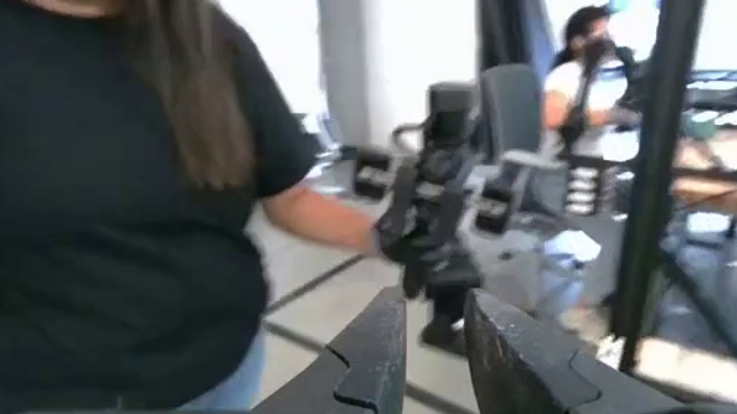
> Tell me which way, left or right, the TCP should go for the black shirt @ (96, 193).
Left
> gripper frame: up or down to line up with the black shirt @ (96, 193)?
Down
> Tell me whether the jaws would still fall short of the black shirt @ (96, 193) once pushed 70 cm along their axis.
No
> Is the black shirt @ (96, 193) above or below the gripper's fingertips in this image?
Above
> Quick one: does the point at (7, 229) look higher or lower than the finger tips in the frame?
Higher
